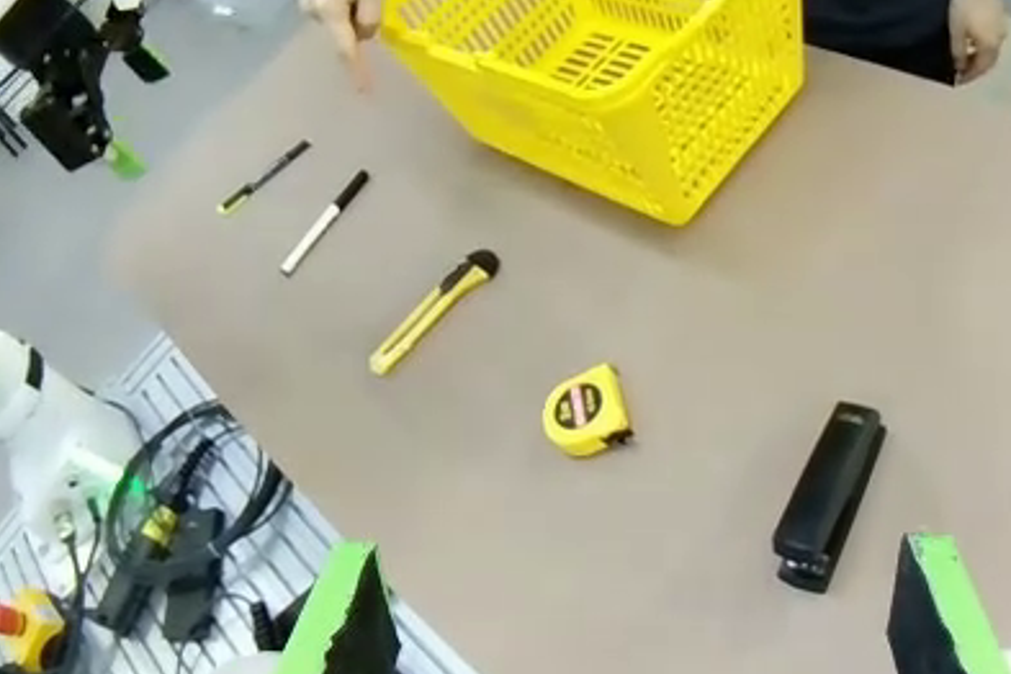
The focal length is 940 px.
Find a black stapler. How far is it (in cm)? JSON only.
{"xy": [819, 515], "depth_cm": 54.3}
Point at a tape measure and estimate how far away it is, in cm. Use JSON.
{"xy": [585, 418], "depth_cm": 66.0}
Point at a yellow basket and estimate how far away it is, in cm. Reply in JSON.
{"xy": [595, 14], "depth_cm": 95.1}
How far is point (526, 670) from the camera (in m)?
0.580
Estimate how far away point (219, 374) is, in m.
0.855
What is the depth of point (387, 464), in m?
0.722
